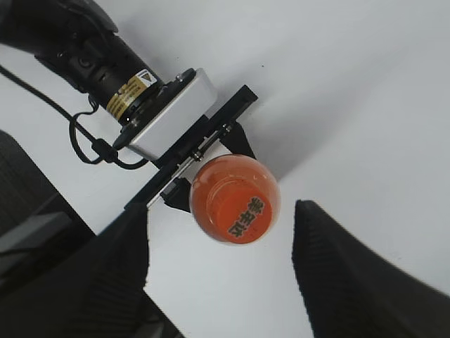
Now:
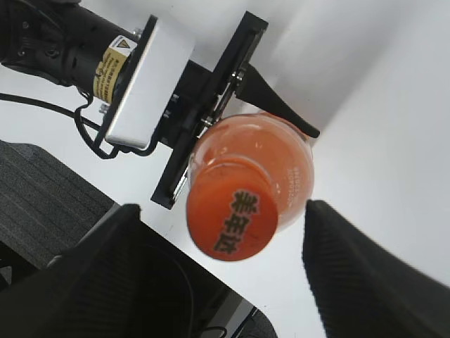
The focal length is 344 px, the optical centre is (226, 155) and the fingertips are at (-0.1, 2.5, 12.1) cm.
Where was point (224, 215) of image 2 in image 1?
[242, 210]
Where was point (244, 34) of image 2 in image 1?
[238, 100]
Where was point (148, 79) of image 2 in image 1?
[177, 112]
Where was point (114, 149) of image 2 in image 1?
[100, 157]
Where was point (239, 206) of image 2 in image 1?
[252, 207]
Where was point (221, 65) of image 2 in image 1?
[216, 117]
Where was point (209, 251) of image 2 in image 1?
[224, 232]
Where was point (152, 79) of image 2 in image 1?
[182, 112]
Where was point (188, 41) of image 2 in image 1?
[213, 95]
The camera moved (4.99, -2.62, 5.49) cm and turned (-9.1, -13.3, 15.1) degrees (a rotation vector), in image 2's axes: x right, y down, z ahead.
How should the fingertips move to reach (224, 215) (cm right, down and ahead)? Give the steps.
Same point in image 1: (242, 210)
Lens distortion: small
Without the rotation = (242, 210) rotated by (9.1, 13.3, -15.1) degrees = (330, 139)
Disparity in x = 330 - 224 = 106 px
Pixels from centre = 330 - 226 = 104 px
Depth = (focal length · move right - pixels from centre · move ahead) / disparity = (344 · 4.99 - 104 · 5.49) / 106 = (1716.56 - 570.96) / 106 = 1145.6 / 106 = 10.8 cm
Right of the camera = (x - centre x) · depth / focal length = (224 - 226) · 10.8 / 344 = -0.1 cm
Down from the camera = (y - centre y) · depth / focal length = (215 - 155) · 10.8 / 344 = 1.9 cm
Offset = (right, down, depth) - fingertips = (-0.1, 1.9, 10.8) - (-0.1, 2.5, 12.1) = (0.0, -0.6, -1.3) cm
Between the fingers? maybe
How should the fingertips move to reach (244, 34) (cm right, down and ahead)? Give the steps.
Same point in image 1: (238, 100)
Lens distortion: small
Without the rotation = (238, 100) rotated by (9.1, 13.3, -15.1) degrees = (298, 27)
Disparity in x = 298 - 244 = 54 px
Pixels from centre = 298 - 226 = 72 px
Depth = (focal length · move right - pixels from centre · move ahead) / disparity = (344 · 4.99 - 72 · 5.49) / 54 = (1716.56 - 395.28) / 54 = 1321.28 / 54 = 24.5 cm
Right of the camera = (x - centre x) · depth / focal length = (244 - 226) · 24.5 / 344 = 1.3 cm
Down from the camera = (y - centre y) · depth / focal length = (34 - 155) · 24.5 / 344 = -8.6 cm
Offset = (right, down, depth) - fingertips = (1.3, -8.6, 24.5) - (-0.1, 2.5, 12.1) = (1.4, -11.1, 12.4) cm
Between the fingers? no
